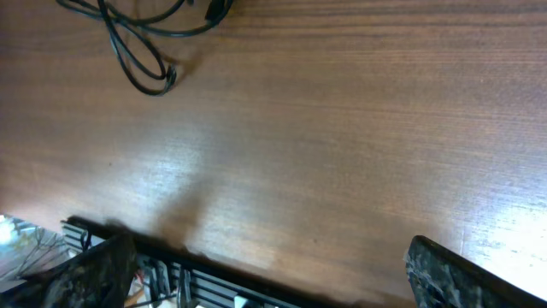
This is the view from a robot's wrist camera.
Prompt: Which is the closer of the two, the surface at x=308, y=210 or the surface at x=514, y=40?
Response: surface at x=514, y=40

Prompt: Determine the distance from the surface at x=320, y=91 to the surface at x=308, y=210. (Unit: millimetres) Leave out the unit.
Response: 139

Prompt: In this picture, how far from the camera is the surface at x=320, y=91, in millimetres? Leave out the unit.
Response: 287

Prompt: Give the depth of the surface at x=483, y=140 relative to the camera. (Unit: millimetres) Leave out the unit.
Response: 238

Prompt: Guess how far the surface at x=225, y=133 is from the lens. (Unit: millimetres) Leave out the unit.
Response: 353

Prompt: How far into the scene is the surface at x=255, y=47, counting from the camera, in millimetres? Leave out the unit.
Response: 304

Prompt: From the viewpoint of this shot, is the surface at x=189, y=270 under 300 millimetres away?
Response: No.

